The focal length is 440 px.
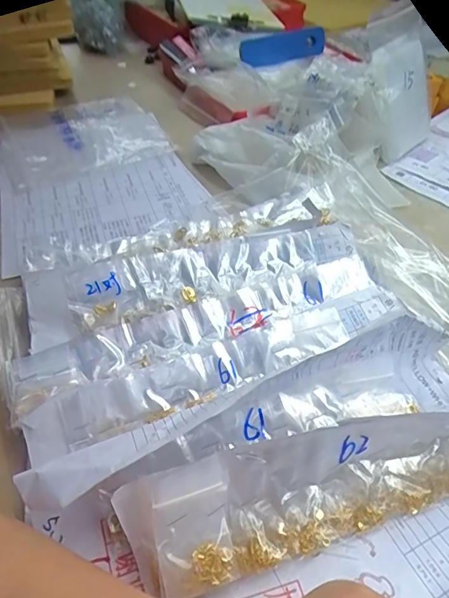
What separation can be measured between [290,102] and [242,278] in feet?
0.885

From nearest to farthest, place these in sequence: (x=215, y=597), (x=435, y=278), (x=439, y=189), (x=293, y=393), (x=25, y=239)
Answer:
1. (x=215, y=597)
2. (x=293, y=393)
3. (x=435, y=278)
4. (x=25, y=239)
5. (x=439, y=189)

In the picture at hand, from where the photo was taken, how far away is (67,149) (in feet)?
1.873

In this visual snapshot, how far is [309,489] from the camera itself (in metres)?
0.256

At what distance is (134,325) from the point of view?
349 millimetres

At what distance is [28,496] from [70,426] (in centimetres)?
6.0

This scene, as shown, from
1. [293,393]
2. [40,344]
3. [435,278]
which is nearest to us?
[293,393]

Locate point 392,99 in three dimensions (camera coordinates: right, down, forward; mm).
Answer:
(196, -233, 514)

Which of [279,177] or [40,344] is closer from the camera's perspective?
[40,344]

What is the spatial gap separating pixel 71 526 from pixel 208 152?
1.353 feet

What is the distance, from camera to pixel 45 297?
0.357 meters

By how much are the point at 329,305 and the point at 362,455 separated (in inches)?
4.80

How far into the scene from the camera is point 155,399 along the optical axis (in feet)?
0.996

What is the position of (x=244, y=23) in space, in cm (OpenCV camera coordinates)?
(3.2, -44.4, 71.1)

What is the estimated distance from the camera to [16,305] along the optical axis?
0.369 metres

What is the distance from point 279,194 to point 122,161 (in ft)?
0.688

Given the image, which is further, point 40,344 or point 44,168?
point 44,168

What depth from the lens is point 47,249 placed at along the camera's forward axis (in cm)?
39.3

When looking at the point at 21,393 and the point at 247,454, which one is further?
the point at 21,393

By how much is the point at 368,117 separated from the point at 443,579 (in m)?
0.460

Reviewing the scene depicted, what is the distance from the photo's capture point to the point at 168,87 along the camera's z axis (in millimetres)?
720

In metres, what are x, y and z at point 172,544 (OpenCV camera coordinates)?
(-0.027, 0.128, 0.230)

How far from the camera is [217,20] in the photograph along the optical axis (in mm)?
705
